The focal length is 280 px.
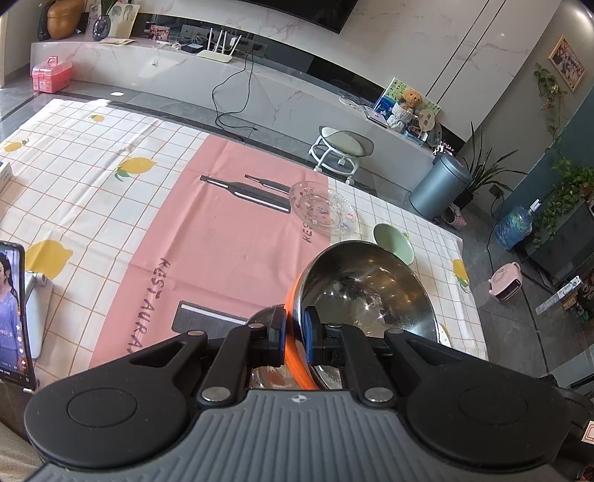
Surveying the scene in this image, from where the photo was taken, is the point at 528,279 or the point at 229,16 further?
the point at 528,279

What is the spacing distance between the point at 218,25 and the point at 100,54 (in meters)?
0.779

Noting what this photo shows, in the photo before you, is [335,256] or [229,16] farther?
[229,16]

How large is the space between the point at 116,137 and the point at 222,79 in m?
1.091

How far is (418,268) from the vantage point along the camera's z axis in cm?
54.4

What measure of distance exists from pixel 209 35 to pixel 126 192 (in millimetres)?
1467

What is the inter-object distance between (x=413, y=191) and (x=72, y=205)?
1.724m

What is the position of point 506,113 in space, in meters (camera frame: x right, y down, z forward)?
(1.503, -0.966, 1.382)

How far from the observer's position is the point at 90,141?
1.313 ft

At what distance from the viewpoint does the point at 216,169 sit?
1.593ft

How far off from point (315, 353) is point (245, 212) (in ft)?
1.217

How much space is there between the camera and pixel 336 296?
196 millimetres

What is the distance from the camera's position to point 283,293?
380mm

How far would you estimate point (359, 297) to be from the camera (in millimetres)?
204

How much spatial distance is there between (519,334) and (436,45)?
6.140 ft

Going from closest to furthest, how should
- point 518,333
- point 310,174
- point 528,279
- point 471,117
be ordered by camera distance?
point 310,174, point 518,333, point 471,117, point 528,279

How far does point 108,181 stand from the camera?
0.369 metres

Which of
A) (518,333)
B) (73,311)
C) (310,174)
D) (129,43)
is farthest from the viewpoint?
(518,333)

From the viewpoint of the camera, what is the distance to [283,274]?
40.0cm

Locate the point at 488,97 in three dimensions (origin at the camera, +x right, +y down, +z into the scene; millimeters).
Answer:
(1292, -1017, 1328)

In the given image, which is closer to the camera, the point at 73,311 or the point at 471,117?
the point at 73,311

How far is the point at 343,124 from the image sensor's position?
4.697ft

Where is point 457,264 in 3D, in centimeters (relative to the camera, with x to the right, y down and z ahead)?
(41.2, 4.4, 62.8)
